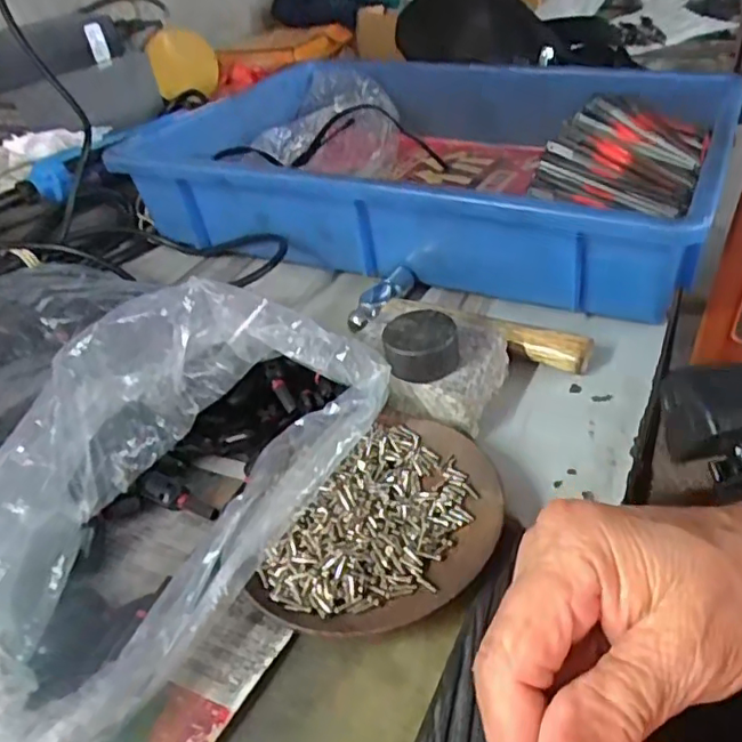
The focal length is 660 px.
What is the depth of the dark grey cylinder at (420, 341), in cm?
33.9
